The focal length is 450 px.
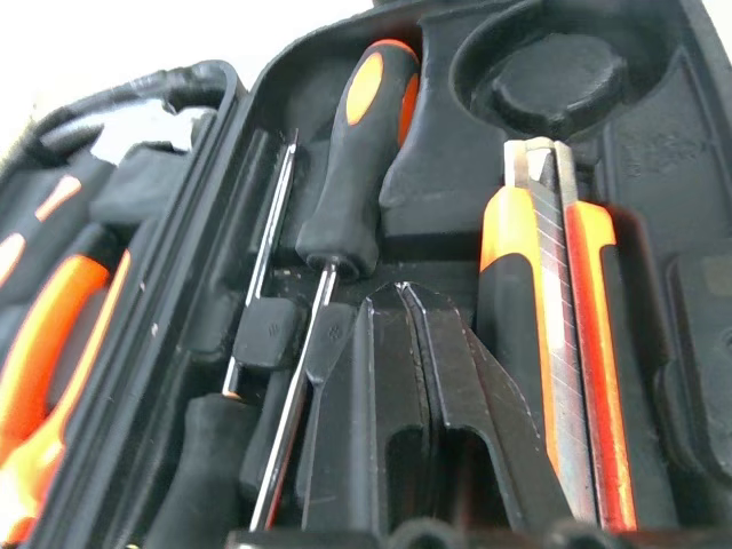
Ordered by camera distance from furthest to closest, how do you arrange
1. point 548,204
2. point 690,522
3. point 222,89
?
1. point 222,89
2. point 548,204
3. point 690,522

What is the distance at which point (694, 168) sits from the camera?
10.3 cm

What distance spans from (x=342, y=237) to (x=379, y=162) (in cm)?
2.9

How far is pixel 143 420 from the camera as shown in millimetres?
118

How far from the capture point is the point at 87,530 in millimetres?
104

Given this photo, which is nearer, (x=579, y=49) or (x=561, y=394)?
(x=561, y=394)

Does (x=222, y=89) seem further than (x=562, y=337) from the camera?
Yes

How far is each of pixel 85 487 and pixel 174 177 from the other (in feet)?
0.37

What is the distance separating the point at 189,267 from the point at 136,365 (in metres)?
0.03

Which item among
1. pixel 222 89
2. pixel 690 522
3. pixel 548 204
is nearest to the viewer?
pixel 690 522

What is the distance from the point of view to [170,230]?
0.487 ft

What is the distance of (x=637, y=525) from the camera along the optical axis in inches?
3.05

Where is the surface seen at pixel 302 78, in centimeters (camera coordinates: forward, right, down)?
(18.1, -2.5, -8.0)

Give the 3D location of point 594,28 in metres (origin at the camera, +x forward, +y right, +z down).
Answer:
(0.138, 0.071, -0.077)

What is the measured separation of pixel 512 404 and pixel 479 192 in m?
0.07

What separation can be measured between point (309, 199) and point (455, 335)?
0.299 ft

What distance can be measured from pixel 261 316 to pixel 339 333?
26mm

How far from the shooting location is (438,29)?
154 mm

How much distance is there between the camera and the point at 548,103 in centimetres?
12.9

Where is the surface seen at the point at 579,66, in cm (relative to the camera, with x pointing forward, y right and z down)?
(13.2, 6.4, -6.2)

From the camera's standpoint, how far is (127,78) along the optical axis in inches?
8.03

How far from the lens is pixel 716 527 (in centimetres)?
7.2
